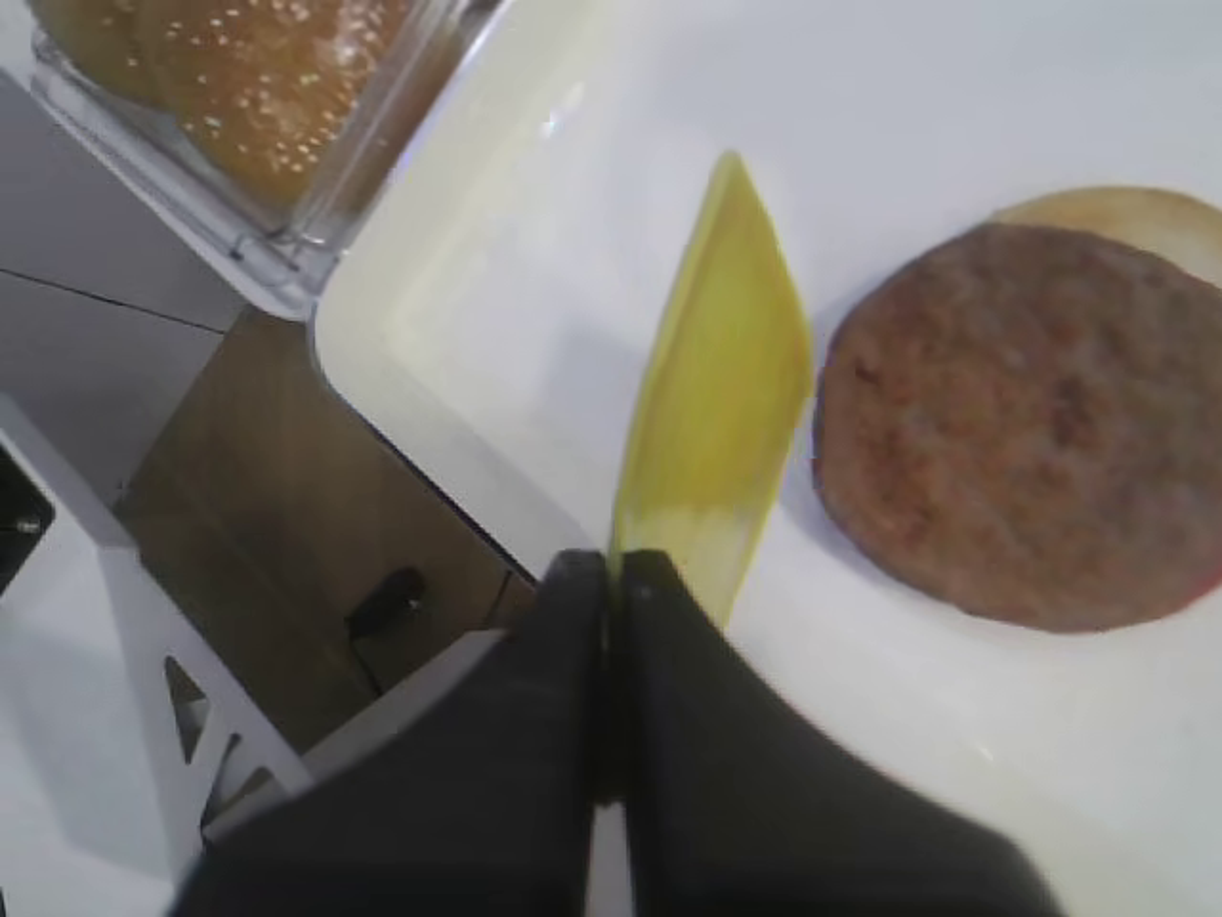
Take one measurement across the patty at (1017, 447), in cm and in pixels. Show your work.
Physical size ~ 10.0 cm
Edges: (1017, 205), (1017, 623)
Size in pixels = 623 - 205 = 418 px
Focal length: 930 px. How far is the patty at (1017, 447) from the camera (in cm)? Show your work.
Distance = focal length * physical size / size in pixels = 930 * 10.0 / 418 = 22.2 cm
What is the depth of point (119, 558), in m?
0.520
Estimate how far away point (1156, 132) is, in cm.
23.5
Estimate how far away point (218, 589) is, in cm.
136.0
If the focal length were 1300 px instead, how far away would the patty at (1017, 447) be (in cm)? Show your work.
Distance = focal length * physical size / size in pixels = 1300 * 10.0 / 418 = 31.1 cm
